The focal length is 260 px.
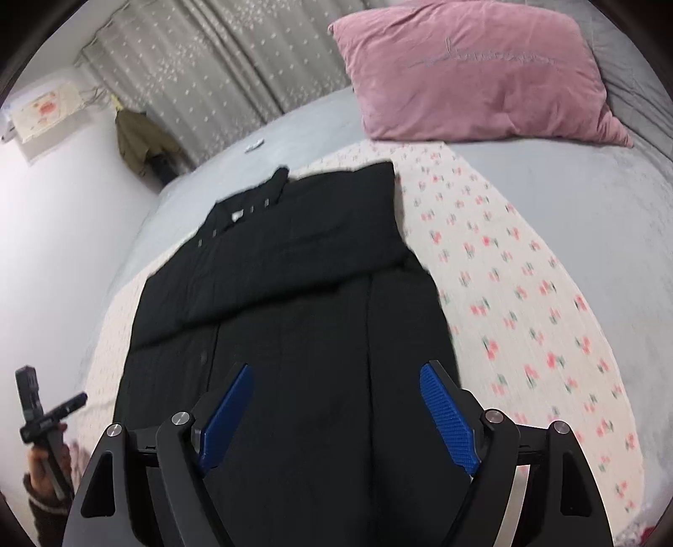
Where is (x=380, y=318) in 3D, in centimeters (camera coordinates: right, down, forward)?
(4.3, 2.5, 25.3)

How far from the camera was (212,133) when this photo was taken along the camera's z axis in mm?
1676

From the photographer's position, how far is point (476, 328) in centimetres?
21.4

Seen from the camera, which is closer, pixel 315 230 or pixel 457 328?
pixel 457 328

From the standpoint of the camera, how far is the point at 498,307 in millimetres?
214

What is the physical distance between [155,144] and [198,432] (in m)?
2.539

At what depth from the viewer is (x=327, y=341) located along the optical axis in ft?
0.877

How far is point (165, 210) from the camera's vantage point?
1049mm

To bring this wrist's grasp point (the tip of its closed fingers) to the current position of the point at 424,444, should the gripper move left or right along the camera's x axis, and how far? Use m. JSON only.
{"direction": "right", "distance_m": 0.068}

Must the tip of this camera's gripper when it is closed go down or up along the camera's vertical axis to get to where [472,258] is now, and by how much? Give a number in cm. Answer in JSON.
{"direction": "up", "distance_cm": 7.5}

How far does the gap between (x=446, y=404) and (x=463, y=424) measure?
0.014 m

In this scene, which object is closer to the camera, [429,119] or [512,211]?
[512,211]

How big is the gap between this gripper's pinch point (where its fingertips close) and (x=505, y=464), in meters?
0.094

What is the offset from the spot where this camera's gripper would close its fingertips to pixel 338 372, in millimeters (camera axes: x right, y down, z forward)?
(0, 40, 114)

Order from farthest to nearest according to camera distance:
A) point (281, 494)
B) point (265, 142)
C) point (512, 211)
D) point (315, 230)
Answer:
point (265, 142), point (315, 230), point (512, 211), point (281, 494)

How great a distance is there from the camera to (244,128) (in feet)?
5.575

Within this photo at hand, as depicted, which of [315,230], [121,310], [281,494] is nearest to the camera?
[281,494]

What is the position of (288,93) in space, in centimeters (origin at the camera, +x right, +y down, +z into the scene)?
(-38.2, -157.6, 155.1)

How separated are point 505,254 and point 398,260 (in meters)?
0.124

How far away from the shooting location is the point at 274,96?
1549 mm

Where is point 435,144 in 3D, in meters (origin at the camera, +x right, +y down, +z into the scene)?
(0.185, -0.280, 0.398)

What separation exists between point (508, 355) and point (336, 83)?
219.6 centimetres

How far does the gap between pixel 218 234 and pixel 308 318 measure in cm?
34.1

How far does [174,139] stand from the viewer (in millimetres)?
1637

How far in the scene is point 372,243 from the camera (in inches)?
12.11

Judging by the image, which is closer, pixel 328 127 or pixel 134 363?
pixel 134 363
